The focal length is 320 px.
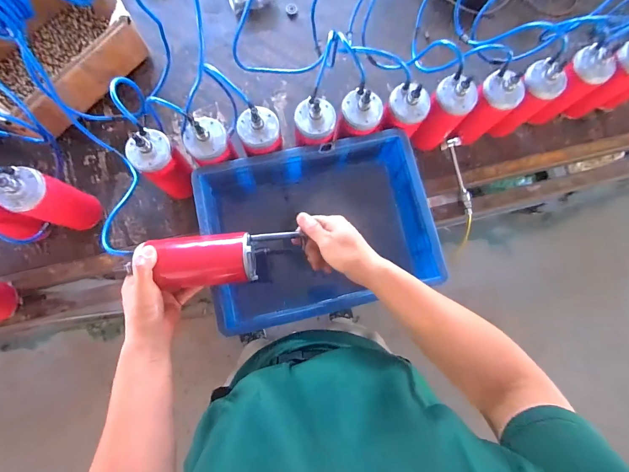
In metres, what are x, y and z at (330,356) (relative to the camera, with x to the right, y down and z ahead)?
(0.023, 0.179, 0.470)

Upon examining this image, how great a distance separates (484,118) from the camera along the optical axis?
2.178ft

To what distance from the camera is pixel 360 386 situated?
375 mm

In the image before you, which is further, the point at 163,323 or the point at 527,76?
the point at 527,76

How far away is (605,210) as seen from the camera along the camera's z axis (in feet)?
4.19

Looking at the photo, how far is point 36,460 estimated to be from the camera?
4.546 ft

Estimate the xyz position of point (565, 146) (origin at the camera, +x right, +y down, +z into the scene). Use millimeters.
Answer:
(605, -217, 764)

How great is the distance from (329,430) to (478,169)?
65.3 centimetres

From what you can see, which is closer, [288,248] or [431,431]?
[431,431]

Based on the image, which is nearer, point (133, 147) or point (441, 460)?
point (441, 460)

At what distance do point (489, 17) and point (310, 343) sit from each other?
0.89 metres

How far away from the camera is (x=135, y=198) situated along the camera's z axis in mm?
688

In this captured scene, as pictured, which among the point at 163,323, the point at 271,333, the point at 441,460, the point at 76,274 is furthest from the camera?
the point at 271,333

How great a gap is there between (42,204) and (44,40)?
1.485 feet

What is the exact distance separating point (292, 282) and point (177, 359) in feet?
2.89

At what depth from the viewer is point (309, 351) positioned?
493 mm

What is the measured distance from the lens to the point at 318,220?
0.49 metres

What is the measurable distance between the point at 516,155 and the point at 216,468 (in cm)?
84.8

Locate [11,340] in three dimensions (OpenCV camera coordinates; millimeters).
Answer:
(-1203, 415, 1256)

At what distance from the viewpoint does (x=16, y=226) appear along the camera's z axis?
571mm

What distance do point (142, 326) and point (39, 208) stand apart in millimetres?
300

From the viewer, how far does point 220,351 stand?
1.36m

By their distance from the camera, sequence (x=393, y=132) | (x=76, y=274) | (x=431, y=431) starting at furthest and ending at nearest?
(x=76, y=274) → (x=393, y=132) → (x=431, y=431)
